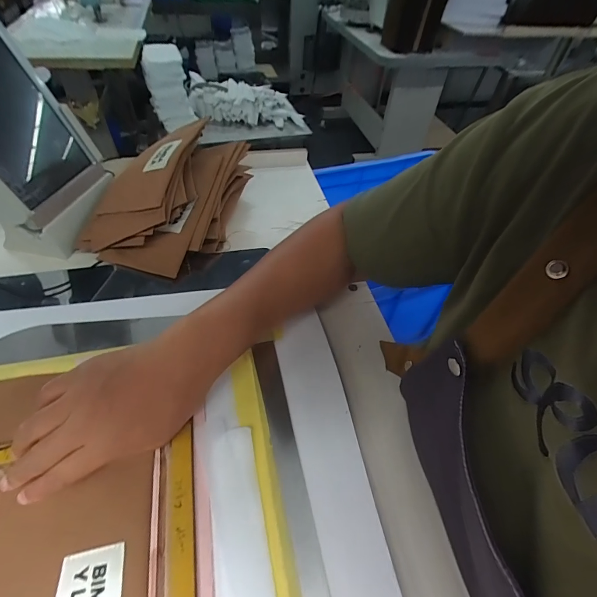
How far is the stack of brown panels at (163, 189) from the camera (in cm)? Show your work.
Endpoints: (206, 119), (121, 267)
True size ≈ 22.5 cm
Apparent size = √((206 - 121)² + (267 - 119)²) = 171 px
Focal length ≈ 340 px
Distance = focal length × true size / apparent size = 340 × 22.5 / 171 = 44.7 cm
